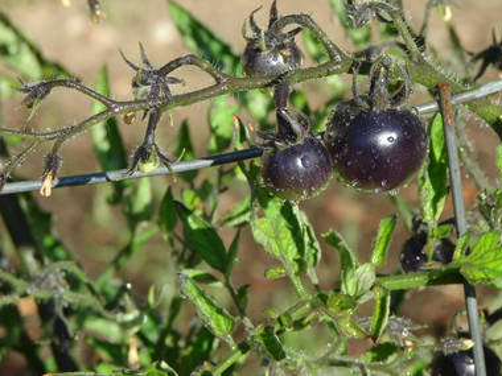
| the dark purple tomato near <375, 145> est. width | 22 millimetres |
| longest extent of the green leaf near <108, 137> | 41 millimetres |
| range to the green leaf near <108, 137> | 393 millimetres |
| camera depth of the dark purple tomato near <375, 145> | 286 millimetres |
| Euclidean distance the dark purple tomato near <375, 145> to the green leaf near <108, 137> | 131 millimetres |
